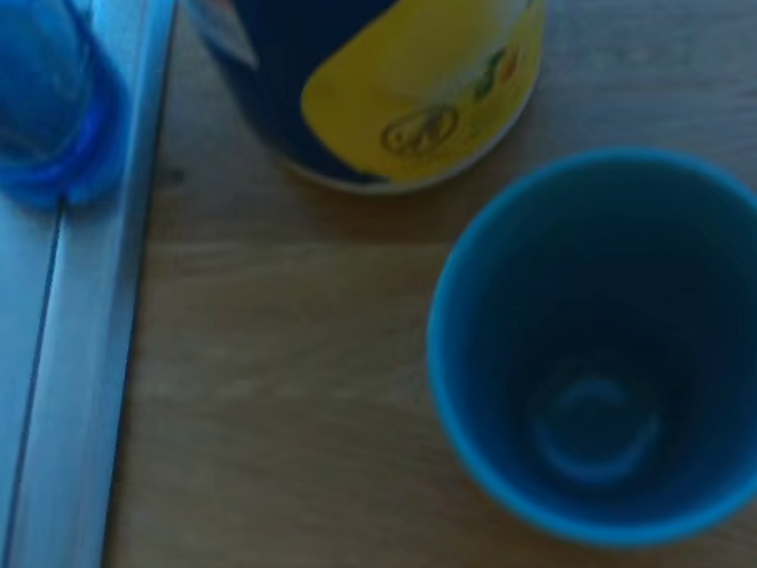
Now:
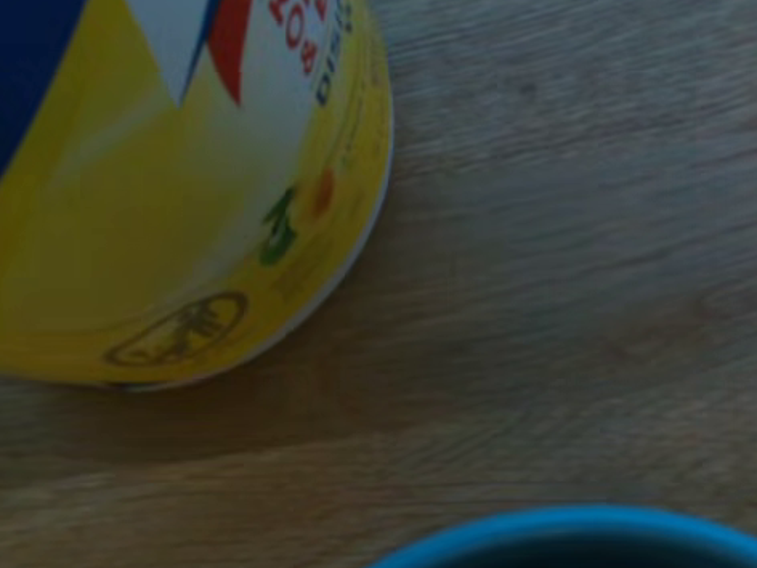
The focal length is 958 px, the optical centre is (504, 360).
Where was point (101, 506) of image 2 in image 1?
[328, 261]
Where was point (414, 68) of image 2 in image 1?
[553, 32]
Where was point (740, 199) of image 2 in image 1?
[740, 136]
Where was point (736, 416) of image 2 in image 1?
hidden
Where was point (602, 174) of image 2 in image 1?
[659, 109]
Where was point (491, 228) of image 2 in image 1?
[587, 132]
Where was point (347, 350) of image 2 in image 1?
[489, 191]
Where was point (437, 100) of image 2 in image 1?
[564, 53]
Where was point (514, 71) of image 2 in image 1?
[613, 43]
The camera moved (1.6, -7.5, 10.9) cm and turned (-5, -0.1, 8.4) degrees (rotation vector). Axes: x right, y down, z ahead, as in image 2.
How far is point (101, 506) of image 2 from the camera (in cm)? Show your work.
Same point in image 1: (328, 261)
Lens distortion: small
Corrected for the turn = (328, 261) rotated by (5, 0.1, -8.4) degrees = (309, 203)
Parallax in y = 203 - 506 = -303 px
Pixels from centre = 203 - 360 = -157 px
Depth = (focal length × move down - pixels from centre × move ahead) / parallax = (958 × (-7.5) - (-157) × 10.9) / (-303) = (-7185 - (-1711.3)) / (-303) = -5473.7 / (-303) = 18.1 cm
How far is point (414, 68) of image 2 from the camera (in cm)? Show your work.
Same point in image 1: (553, 32)
Lens distortion: small
Corrected for the turn = (553, 32) rotated by (5, 0.1, -8.4) degrees = (500, -68)
Parallax in y = -68 - 68 = -136 px
Pixels from centre = -68 - 360 = -428 px
Depth = (focal length × move down - pixels from centre × move ahead) / parallax = (958 × (-7.5) - (-428) × 10.9) / (-136) = (-7185 - (-4665.2)) / (-136) = -2519.8 / (-136) = 18.5 cm
